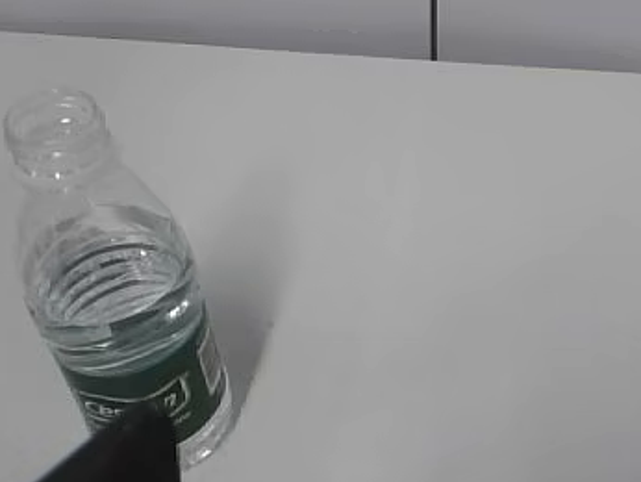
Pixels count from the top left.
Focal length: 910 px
Query: Would lining up on the bottle mean heading right?
1: No 2: Yes
Result: 1
Query: In the approach direction, what's the distance between the fingertips and the bottle?
1: 186 mm 2: 328 mm
Result: 1
